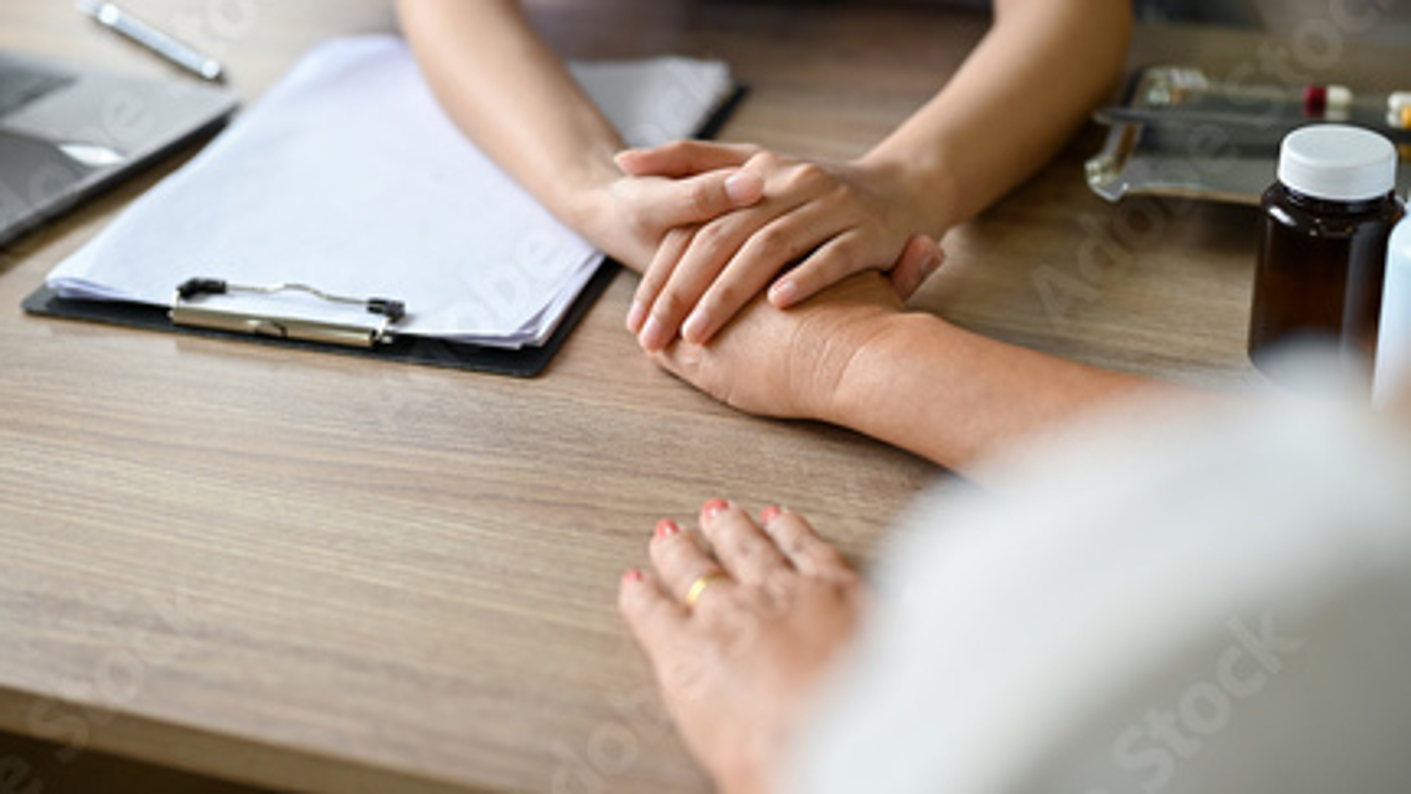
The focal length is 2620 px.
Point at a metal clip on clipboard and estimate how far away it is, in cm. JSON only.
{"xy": [279, 321], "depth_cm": 110.4}
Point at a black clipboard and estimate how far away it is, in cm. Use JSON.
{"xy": [390, 347], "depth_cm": 109.2}
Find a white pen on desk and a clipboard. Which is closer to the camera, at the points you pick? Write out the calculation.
White pen on desk: at (151, 37), depth ≈ 142.0 cm
Clipboard: at (403, 344), depth ≈ 109.4 cm
Comparison: 109.4 < 142.0
Closer: clipboard
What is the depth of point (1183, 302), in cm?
109.4
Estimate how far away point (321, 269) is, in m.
1.14
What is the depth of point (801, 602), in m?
0.91
